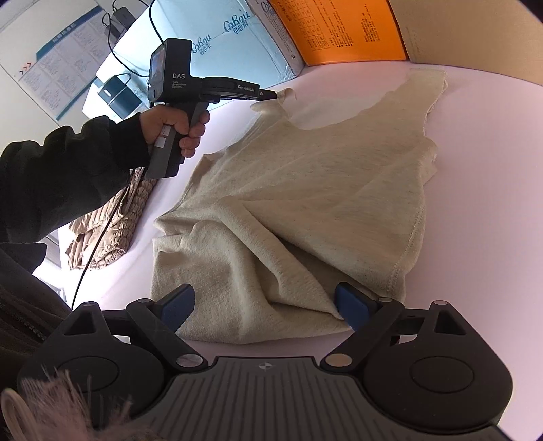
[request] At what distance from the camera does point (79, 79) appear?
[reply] 157.7 cm
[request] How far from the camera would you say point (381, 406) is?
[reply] 4.0 cm
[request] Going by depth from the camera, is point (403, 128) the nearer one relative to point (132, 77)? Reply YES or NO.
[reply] YES
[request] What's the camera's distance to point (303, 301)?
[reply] 13.7 cm
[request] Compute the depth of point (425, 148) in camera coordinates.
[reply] 16.3 cm
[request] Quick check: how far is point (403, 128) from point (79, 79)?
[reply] 261.9 cm
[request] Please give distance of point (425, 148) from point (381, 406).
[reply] 18.8 cm
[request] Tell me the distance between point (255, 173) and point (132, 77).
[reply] 46.1 cm
